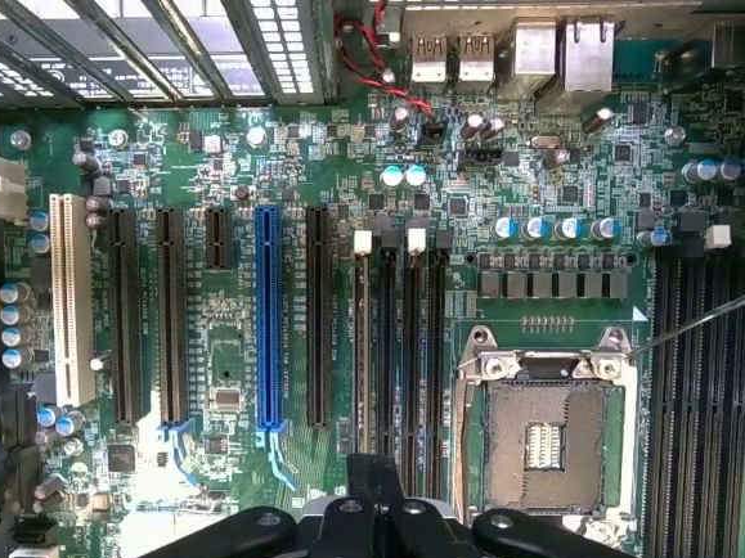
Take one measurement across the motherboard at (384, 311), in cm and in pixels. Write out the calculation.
Real size ≈ 27.0 cm
Endpoints: (23, 331), (661, 296)
Size in pixels = √((661 - 23)² + (331 - 296)²) = 639 px
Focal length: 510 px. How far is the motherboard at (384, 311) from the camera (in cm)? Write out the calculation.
Distance from the camera = focal length × real size / size in pixels = 510 × 27.0 / 639 = 21.5 cm
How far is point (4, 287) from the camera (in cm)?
20.9
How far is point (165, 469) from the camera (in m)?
0.222
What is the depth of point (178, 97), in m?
0.201
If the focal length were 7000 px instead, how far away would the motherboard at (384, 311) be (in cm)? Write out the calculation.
Distance from the camera = focal length × real size / size in pixels = 7000 × 27.0 / 639 = 295.8 cm
